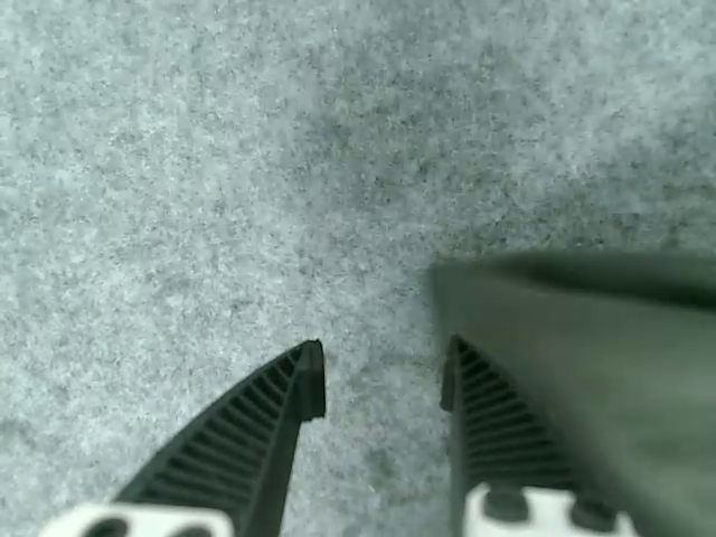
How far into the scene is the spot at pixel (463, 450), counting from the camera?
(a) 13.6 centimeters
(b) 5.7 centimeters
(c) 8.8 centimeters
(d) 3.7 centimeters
c
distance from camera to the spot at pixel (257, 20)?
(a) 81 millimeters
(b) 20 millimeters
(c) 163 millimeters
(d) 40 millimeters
c
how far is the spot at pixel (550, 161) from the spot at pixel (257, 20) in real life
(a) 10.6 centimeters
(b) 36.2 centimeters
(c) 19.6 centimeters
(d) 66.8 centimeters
a
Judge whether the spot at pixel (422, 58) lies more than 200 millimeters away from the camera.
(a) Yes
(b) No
b
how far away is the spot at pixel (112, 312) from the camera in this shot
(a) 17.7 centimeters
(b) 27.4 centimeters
a
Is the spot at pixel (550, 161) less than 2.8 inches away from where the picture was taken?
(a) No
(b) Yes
a
